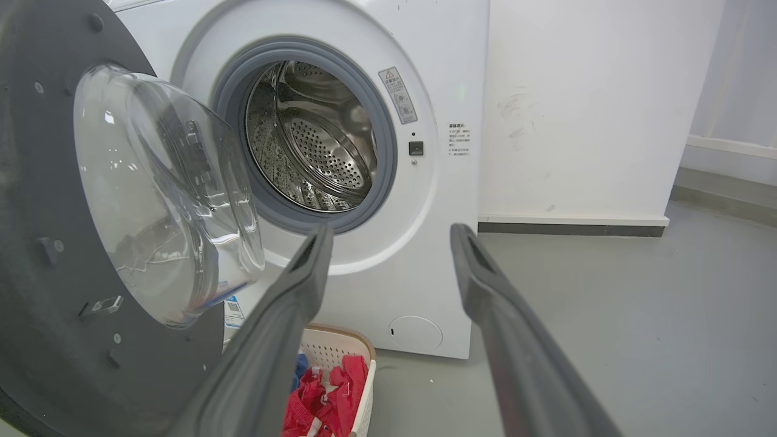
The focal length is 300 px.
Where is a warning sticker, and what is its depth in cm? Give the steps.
Location: (390, 74)
Opposite edges: (386, 69), (411, 122)
Apparent size = √((411 − 386)² + (122 − 69)²) = 59 px
Physical size ≈ 8.1 cm
Distance from the camera = focal length × physical size / apparent size = 300 × 8.1 / 59 = 41.2 cm
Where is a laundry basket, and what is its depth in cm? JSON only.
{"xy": [330, 342], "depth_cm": 59.4}
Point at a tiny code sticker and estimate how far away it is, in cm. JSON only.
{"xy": [233, 314], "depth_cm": 72.8}
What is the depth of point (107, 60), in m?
0.27
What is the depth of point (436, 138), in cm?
44.3
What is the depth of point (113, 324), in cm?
19.9
